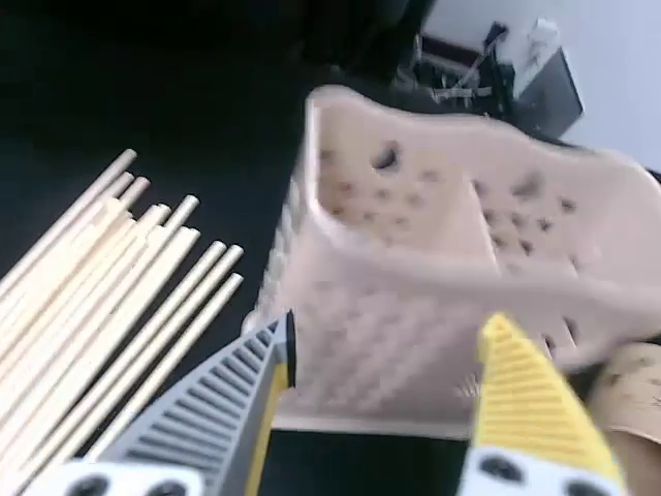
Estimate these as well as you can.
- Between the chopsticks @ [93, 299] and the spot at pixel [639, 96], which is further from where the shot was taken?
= spot at pixel [639, 96]
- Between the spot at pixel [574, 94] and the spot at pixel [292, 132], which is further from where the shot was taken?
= spot at pixel [574, 94]
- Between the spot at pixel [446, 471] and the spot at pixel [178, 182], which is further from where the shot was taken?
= spot at pixel [178, 182]
